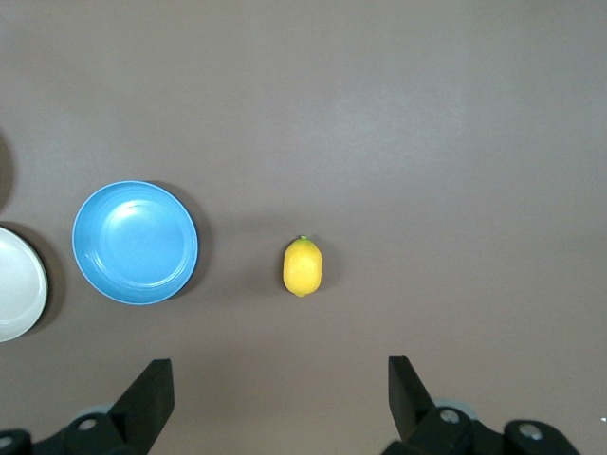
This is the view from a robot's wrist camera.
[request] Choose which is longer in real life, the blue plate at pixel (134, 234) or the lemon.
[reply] the blue plate
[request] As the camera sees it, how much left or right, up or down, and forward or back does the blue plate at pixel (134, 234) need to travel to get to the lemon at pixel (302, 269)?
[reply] right 27.1 centimetres / down 5.0 centimetres / back 5.2 centimetres
